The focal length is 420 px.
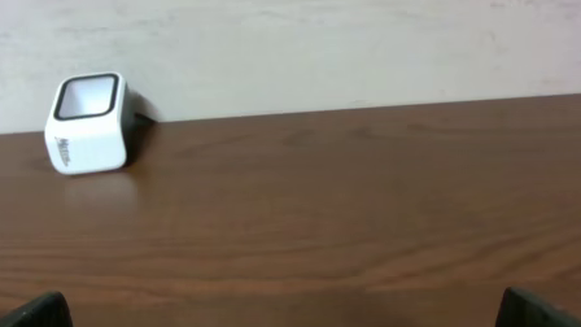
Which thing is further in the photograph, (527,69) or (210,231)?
(527,69)

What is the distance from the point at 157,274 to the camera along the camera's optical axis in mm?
340

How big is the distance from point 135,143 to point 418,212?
1.226 feet

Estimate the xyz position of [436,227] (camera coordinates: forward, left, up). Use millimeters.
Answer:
(369, -127, -56)

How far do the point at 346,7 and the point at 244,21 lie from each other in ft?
0.428

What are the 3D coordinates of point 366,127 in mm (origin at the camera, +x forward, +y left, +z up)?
(547, -97, 46)

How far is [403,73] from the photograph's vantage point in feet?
1.896

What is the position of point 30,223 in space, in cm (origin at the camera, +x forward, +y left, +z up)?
(41.6, 26.4, -6.1)

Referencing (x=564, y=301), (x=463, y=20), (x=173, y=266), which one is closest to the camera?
(x=564, y=301)

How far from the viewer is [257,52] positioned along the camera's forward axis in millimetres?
562

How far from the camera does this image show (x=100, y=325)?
0.979ft

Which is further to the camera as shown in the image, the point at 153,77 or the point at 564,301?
the point at 153,77

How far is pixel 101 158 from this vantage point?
0.481m

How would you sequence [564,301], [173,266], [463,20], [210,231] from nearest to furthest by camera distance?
[564,301], [173,266], [210,231], [463,20]

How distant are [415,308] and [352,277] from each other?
52 millimetres

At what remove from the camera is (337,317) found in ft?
0.959

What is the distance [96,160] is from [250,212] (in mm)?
207

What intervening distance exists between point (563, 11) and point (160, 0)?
508 millimetres

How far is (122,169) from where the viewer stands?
0.500 metres

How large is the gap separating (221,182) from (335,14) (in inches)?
10.20

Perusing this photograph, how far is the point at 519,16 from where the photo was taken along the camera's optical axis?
0.543m

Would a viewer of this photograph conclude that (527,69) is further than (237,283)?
Yes

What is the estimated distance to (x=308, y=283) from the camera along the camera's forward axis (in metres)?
0.321
